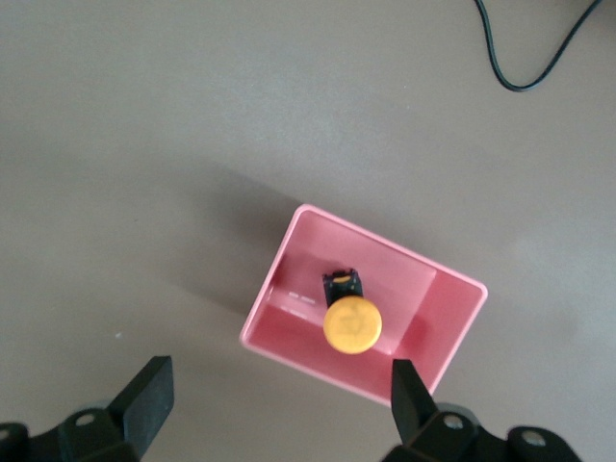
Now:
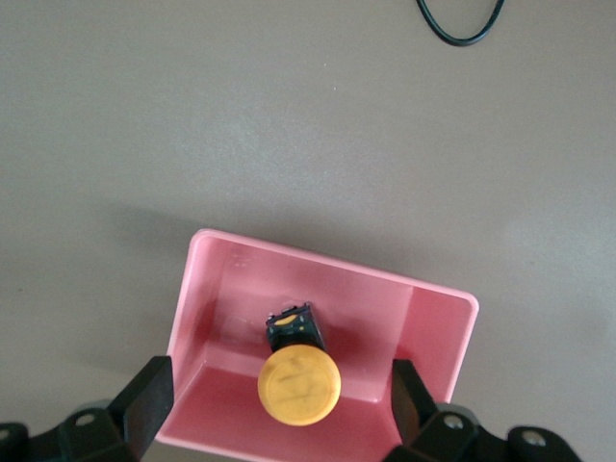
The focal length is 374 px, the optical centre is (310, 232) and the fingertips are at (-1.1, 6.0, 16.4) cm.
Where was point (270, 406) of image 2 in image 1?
[330, 336]
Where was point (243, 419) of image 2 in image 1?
[301, 342]
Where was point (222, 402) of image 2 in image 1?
[284, 329]
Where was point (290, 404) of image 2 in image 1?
[344, 337]
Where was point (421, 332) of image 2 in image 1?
[436, 306]
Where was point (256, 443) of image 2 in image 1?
[310, 360]
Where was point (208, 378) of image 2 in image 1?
[271, 313]
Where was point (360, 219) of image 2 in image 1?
[406, 213]
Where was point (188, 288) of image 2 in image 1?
[288, 244]
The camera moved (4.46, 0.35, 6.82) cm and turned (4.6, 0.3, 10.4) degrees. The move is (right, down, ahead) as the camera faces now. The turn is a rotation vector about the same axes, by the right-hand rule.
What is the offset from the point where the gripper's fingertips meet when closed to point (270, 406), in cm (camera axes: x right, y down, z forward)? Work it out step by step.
Match in image 1: (330, 336)
Lens distortion: small
With the camera's turn undone = (330, 336) rotated by (-4.6, -0.3, -10.4) degrees = (350, 364)
Parallax in x = 350 - 270 = 80 px
Pixels from centre = 350 - 310 = 40 px
Depth = (focal length * move right - pixels from centre * move ahead) / parallax = (374 * 4.46 - 40 * 6.82) / 80 = (1668.04 - 272.8) / 80 = 1395.24 / 80 = 17.4 cm
Right of the camera = (x - centre x) * depth / focal length = (270 - 310) * 17.4 / 374 = -1.9 cm
Down from the camera = (y - centre y) * depth / focal length = (406 - 232) * 17.4 / 374 = 8.1 cm
Offset = (right, down, depth) - fingertips = (-1.9, 8.1, 17.4) - (-1.1, 6.0, 16.4) = (-0.8, 2.1, 1.0) cm
Would the fingertips close on that exact spot? no
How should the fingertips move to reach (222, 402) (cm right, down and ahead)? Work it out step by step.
Match in image 1: (284, 329)
Lens distortion: small
With the camera's turn undone = (284, 329) rotated by (-4.6, -0.3, -10.4) degrees = (303, 365)
Parallax in x = 303 - 222 = 81 px
Pixels from centre = 303 - 310 = -7 px
Depth = (focal length * move right - pixels from centre * move ahead) / parallax = (374 * 4.46 - (-7) * 6.82) / 81 = (1668.04 - (-47.74)) / 81 = 1715.78 / 81 = 21.2 cm
Right of the camera = (x - centre x) * depth / focal length = (222 - 310) * 21.2 / 374 = -5.0 cm
Down from the camera = (y - centre y) * depth / focal length = (402 - 232) * 21.2 / 374 = 9.6 cm
Offset = (right, down, depth) - fingertips = (-5.0, 9.6, 21.2) - (-1.1, 6.0, 16.4) = (-3.9, 3.6, 4.8) cm
Would the fingertips close on that exact spot? no
